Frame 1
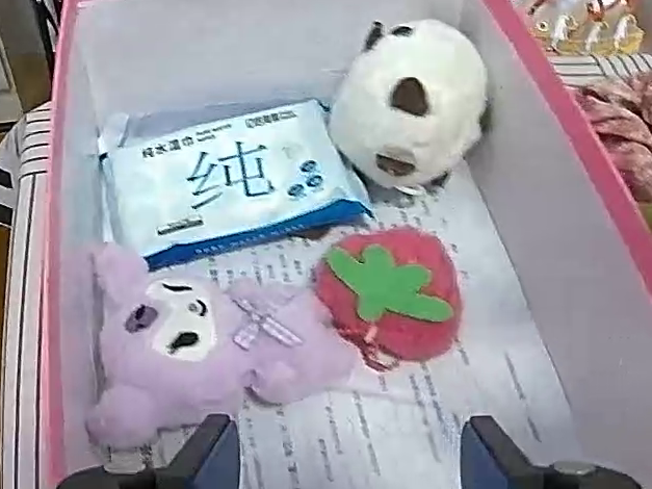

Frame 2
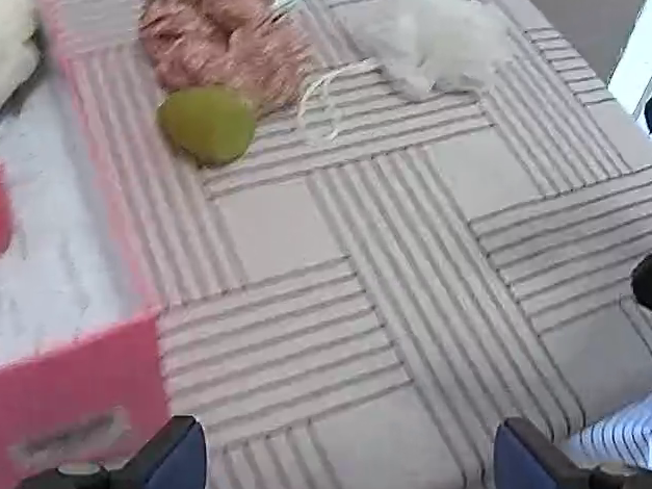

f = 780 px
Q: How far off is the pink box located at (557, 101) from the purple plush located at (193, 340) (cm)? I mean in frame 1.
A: In the real scene, the purple plush located at (193, 340) and the pink box located at (557, 101) are separated by 17.6 cm, point to point.
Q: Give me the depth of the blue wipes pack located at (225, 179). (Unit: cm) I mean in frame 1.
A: Along the camera's viewing axis, the blue wipes pack located at (225, 179) is 37.8 cm out.
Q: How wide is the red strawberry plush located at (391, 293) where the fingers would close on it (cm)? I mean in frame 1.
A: The span of the red strawberry plush located at (391, 293) from edge to edge is 5.8 cm.
